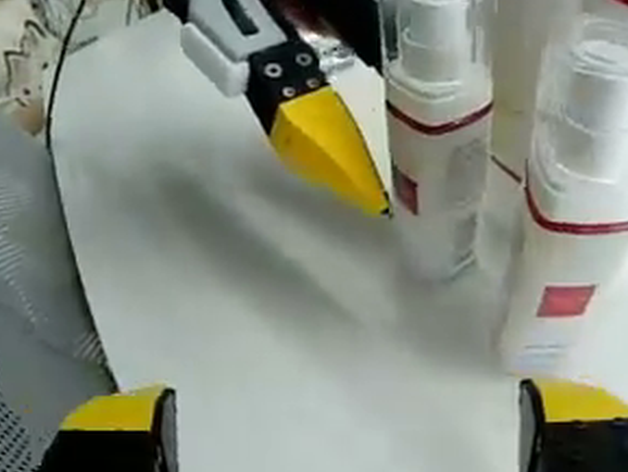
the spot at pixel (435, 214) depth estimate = 15.2 cm.
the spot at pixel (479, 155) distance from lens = 13.9 cm.
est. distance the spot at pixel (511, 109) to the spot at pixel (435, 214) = 5.3 cm.
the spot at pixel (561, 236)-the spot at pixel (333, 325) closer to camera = The spot at pixel (561, 236).
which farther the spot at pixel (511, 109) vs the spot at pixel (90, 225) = The spot at pixel (90, 225).
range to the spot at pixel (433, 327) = 17.6 cm.
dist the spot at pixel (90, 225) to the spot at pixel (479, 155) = 23.0 cm.
